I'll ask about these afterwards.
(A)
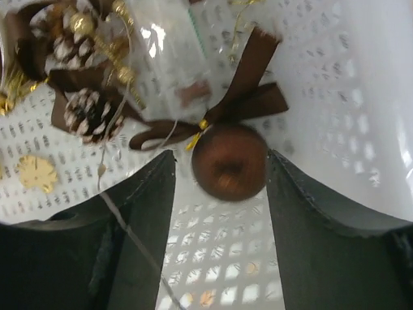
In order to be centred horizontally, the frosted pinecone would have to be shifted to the right.
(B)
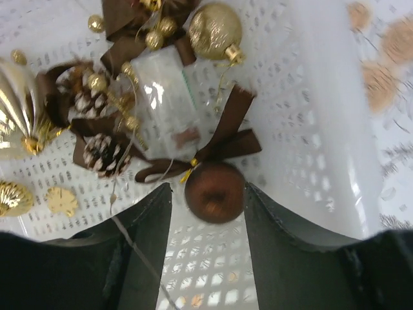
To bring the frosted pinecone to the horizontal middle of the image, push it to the right.
